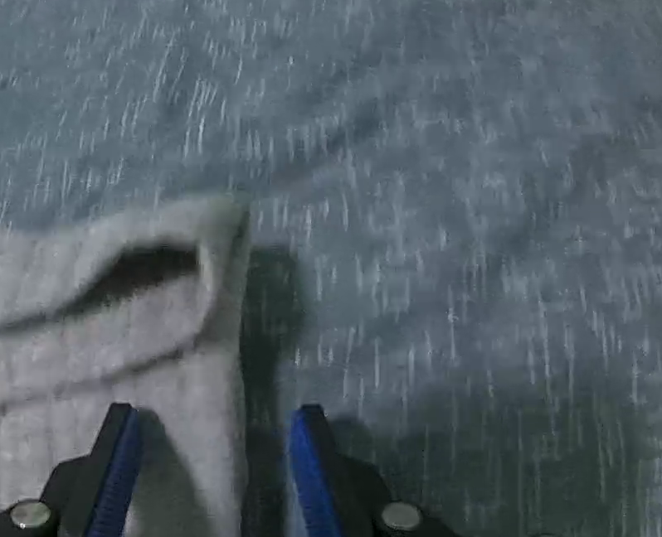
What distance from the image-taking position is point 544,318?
5.76 inches

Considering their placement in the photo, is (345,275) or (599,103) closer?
(345,275)

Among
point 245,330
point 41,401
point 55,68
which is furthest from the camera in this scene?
point 55,68

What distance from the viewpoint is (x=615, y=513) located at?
0.120 metres

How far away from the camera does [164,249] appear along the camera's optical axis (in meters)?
0.129

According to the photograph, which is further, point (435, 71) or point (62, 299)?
point (435, 71)

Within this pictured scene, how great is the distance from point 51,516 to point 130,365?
57mm

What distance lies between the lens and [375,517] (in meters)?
0.078

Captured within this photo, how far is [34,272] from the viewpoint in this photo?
0.127 m

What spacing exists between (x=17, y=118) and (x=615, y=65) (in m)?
0.273

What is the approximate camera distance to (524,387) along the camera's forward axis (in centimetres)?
13.8

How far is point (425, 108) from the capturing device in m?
0.181

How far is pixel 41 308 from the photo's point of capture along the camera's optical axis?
0.401 ft

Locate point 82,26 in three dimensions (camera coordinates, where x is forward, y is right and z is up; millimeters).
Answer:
(219, -121, 128)

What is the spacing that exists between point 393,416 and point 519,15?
190 mm

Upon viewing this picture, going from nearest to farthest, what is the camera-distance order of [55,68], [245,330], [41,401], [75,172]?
[41,401] → [245,330] → [75,172] → [55,68]

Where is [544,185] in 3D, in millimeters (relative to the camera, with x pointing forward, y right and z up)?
(166, 76, 29)

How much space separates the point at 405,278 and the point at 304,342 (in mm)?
36

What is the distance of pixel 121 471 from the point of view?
88 mm

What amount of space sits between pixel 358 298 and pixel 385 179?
0.043 m

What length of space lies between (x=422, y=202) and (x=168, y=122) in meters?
0.099

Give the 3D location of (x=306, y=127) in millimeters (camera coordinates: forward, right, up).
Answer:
(178, -8, 50)

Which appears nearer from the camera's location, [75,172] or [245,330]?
[245,330]
